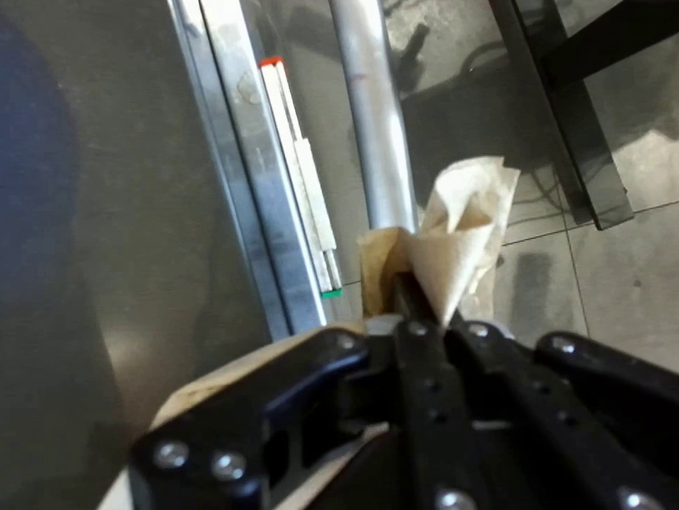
Give me the depth of the surface at column 238, row 40. (in centimeters)

~19.8 cm.

how far is the crumpled brown paper towel at pixel column 465, row 227 from the surface at column 90, row 373 in real life
(in centimeters)

~13.0 cm.

camera to the crumpled brown paper towel at pixel column 465, row 227 distance pls
(in centimeters)

~14.6 cm.

Tell me the distance from the camera to the surface at column 235, row 138. (in centimeters)

~20.1 cm.

Let me know the depth of the surface at column 90, row 373. (in centimeters)

~17.1 cm.

Find the depth of the surface at column 5, row 460. (in centimeters)

~17.5 cm.

If I drew a straight line from the surface at column 235, row 138 to the surface at column 491, row 128, how long would it be (centimeters)?

~90.8 cm.

